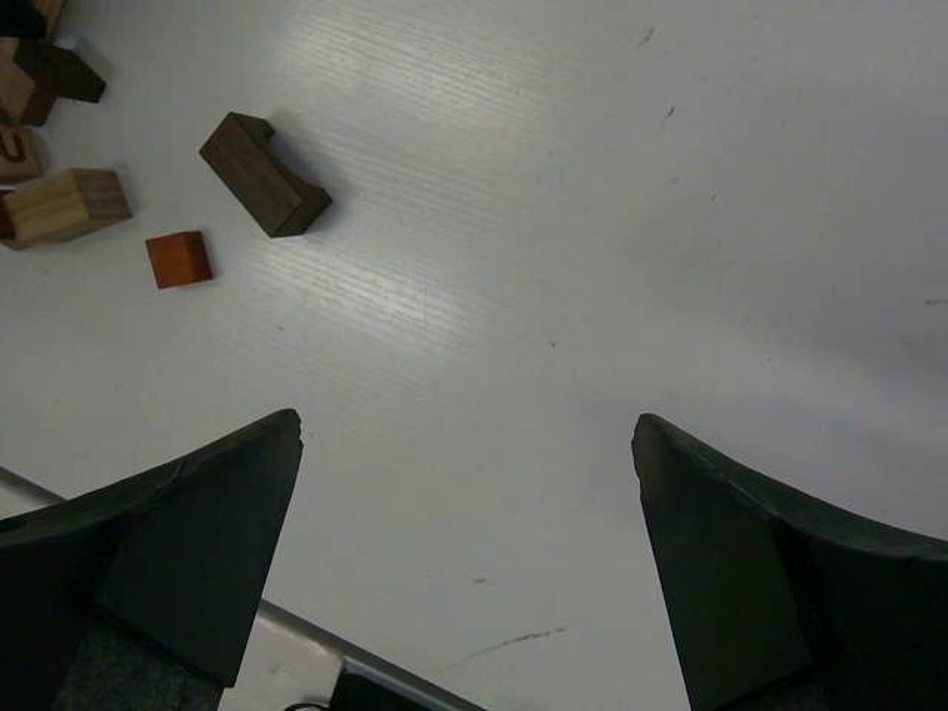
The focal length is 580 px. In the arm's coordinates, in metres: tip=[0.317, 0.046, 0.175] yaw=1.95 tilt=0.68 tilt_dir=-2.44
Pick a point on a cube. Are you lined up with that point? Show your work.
Cube: at (178, 259)
Going straight down, the gripper lands at: (557, 317)
Offset right in the picture: about -0.220 m
Offset up in the picture: about 0.028 m
Picture right, in the arm's axes = (cos(yaw), sin(yaw)) = (cos(1.95), sin(1.95)) = (-0.370, 0.929)
Picture up, in the arm's axes = (-sin(yaw), cos(yaw)) = (-0.929, -0.370)
Move = offset right * picture right + offset up * picture up = -0.220 * (-0.370, 0.929) + 0.028 * (-0.929, -0.370) = (0.055, -0.215) m
Goal = tip + move = (0.317, 0.046) + (0.055, -0.215) = (0.372, -0.169) m
Distance to move = sqrt(0.055^2 + (-0.215)^2) = 0.222 m
Lined up (within 0.02 m)? 0.222 >= 0.02, so no
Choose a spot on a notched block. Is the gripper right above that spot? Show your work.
Notched block: at (264, 174)
Going straight down, the gripper lands at: (557, 317)
Offset right in the picture: about -0.148 m
Offset up in the picture: about 0.073 m
Picture right, in the arm's axes = (cos(yaw), sin(yaw)) = (cos(1.95), sin(1.95)) = (-0.370, 0.929)
Picture up, in the arm's axes = (-sin(yaw), cos(yaw)) = (-0.929, -0.370)
Move = offset right * picture right + offset up * picture up = -0.148 * (-0.370, 0.929) + 0.073 * (-0.929, -0.370) = (-0.013, -0.165) m
Goal = tip + move = (0.317, 0.046) + (-0.013, -0.165) = (0.304, -0.119) m
Distance to move = sqrt((-0.013)^2 + (-0.165)^2) = 0.166 m
Lined up (within 0.02 m)? 0.166 >= 0.02, so no
